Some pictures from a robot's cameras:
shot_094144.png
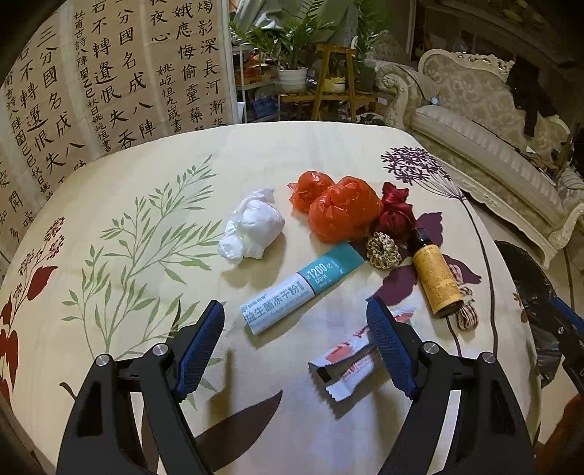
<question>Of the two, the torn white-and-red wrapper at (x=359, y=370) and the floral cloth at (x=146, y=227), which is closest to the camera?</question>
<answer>The torn white-and-red wrapper.</answer>
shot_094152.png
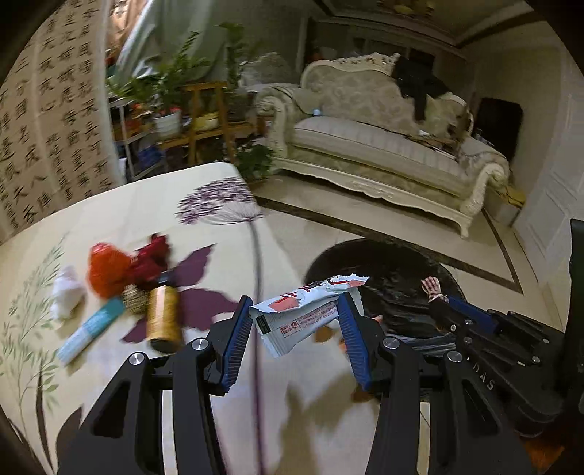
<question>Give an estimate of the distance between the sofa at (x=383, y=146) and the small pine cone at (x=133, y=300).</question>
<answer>~57.5 in.</answer>
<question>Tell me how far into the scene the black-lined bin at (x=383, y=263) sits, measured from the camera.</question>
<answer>~15.8 in.</answer>
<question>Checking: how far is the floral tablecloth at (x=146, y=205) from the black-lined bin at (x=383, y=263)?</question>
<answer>~16.6 in.</answer>
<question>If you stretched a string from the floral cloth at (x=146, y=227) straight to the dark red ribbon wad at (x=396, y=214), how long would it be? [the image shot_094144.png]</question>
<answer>~9.1 in.</answer>
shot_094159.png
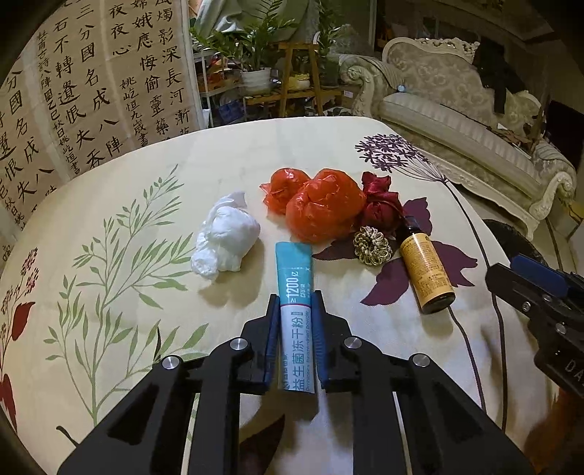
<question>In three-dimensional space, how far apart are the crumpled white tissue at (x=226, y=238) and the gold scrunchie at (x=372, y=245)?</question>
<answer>~3.6 in.</answer>
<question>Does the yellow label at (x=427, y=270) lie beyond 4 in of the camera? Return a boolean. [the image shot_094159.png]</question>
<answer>True</answer>
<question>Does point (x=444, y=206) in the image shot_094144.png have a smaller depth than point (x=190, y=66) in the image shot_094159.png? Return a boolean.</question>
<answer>True</answer>
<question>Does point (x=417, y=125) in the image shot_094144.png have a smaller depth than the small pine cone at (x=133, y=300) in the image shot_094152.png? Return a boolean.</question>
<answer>False</answer>
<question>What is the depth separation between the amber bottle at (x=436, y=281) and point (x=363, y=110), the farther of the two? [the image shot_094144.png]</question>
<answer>~81.5 in.</answer>
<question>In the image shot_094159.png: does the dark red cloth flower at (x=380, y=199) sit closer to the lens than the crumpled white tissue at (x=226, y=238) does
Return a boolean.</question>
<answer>False</answer>
